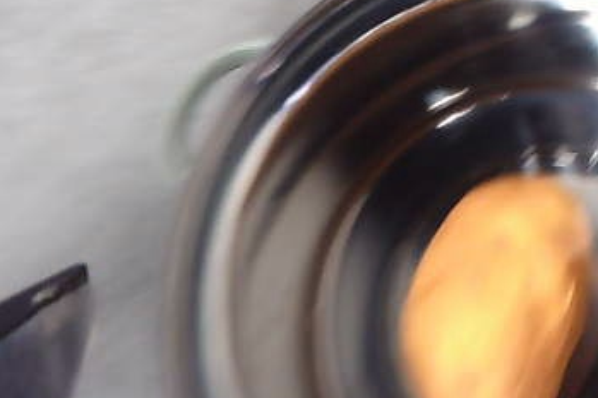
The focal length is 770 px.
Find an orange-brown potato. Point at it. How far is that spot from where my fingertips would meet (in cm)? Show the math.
Where the fingertips would meet: pixel (366, 285), depth ≈ 13.4 cm
Orange-brown potato: pixel (496, 311), depth ≈ 25.3 cm
Forward = object depth − fingertip depth = 25.3 − 13.4 = 11.9 cm
Right of the fingertips ≈ 4.2 cm
Down from the fingertips ≈ 3.1 cm
Straight-line distance = √(forward² + right² + down²) = √(11.9² + 4.2² + 3.1²) = 13.0 cm
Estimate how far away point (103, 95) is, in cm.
50.6
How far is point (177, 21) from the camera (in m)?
0.511
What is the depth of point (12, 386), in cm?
10.3
